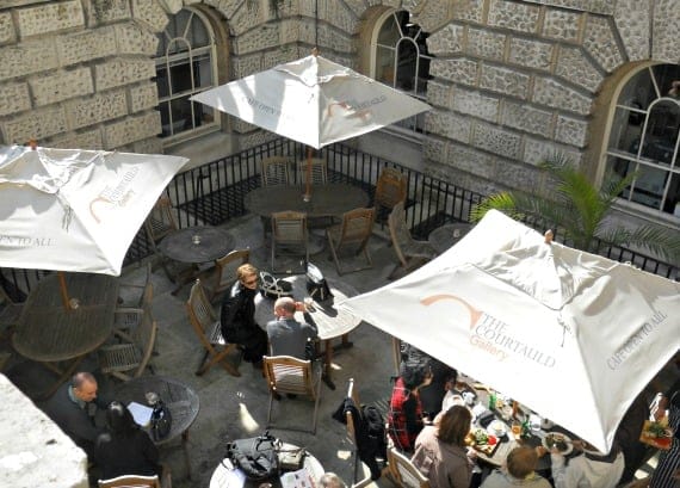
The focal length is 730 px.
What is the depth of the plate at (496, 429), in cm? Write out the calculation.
Edge pixels: (487, 426), (507, 433)
Actual size ≈ 20.0 cm
Size in pixels = √((507 − 487)² + (433 − 426)²) = 21 px
Distance from the camera = focal length × actual size / size in pixels = 730 × 20.0 / 21 = 695.2 cm
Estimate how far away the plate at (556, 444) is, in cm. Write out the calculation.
Edge pixels: (542, 439), (573, 447)
Actual size ≈ 29.3 cm
Size in pixels = √((573 − 542)² + (447 − 439)²) = 32 px
Distance from the camera = focal length × actual size / size in pixels = 730 × 29.3 / 32 = 668.4 cm
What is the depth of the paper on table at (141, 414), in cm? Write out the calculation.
Edge pixels: (126, 406), (152, 415)
Actual size ≈ 24.6 cm
Size in pixels = √((152 − 126)² + (415 − 406)²) = 28 px
Distance from the camera = focal length × actual size / size in pixels = 730 × 24.6 / 28 = 641.4 cm
